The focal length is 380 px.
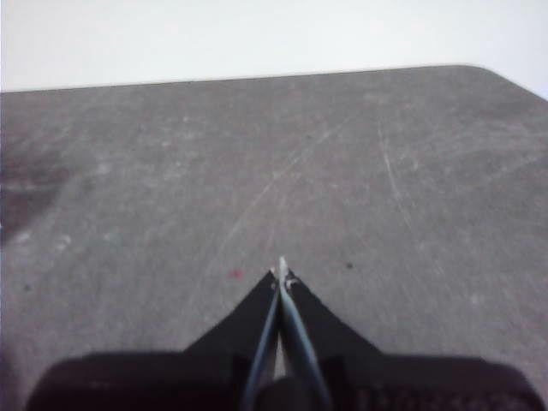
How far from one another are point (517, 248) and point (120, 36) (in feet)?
2.201

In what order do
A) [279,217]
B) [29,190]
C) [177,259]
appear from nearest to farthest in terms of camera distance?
[177,259], [279,217], [29,190]

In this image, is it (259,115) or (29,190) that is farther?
(259,115)

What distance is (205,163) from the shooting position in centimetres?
44.7

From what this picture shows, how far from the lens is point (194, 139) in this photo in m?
0.502

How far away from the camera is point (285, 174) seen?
42.0 centimetres

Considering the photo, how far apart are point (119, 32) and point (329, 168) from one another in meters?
0.480

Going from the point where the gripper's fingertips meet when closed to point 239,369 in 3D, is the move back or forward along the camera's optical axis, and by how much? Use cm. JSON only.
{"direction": "back", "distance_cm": 7.1}

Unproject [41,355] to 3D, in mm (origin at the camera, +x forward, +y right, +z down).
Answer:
(244, -151, 96)

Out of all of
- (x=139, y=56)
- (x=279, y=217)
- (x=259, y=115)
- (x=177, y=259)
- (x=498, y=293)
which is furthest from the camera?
(x=139, y=56)

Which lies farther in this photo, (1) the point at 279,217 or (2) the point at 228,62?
(2) the point at 228,62

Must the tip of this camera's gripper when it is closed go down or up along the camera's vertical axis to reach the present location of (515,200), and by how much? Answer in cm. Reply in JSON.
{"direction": "up", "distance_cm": 2.9}

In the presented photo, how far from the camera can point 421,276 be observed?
0.288 metres

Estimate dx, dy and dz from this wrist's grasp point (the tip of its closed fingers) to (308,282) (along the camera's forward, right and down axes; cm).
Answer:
(15.3, 2.1, 3.2)

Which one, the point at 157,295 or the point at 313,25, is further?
the point at 313,25

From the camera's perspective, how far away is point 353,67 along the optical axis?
28.28 inches

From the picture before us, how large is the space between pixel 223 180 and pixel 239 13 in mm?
385

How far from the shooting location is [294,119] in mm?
546

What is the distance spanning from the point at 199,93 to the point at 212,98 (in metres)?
0.038

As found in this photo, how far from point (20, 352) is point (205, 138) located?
1.061ft

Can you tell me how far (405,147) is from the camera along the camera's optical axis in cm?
45.9

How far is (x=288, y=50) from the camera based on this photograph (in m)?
0.696

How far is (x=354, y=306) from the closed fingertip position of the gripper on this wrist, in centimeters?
15.0

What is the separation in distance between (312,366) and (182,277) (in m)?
0.234

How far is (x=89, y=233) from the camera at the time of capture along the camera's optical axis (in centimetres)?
34.7

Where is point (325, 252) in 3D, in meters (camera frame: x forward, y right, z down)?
(0.314, 0.037, 0.039)

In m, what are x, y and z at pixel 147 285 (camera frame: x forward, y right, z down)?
(0.291, -0.100, 0.061)
